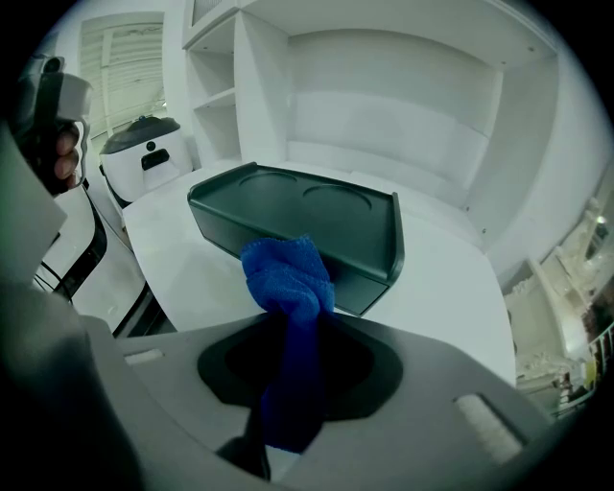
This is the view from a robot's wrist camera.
Seen from the camera, the surface at <228, 281> lies at a depth of 0.160 meters.
Of the surface at <239, 203> and the surface at <374, 248>, the one in front from the camera's view is the surface at <374, 248>.
A string stretched from the surface at <365, 144> to the surface at <366, 118> would measure 0.089 meters.
The camera is separated from the surface at <366, 118> by 0.371 meters.
Between the surface at <365, 144> and the surface at <209, 312>, the object deeper in the scene is the surface at <365, 144>.
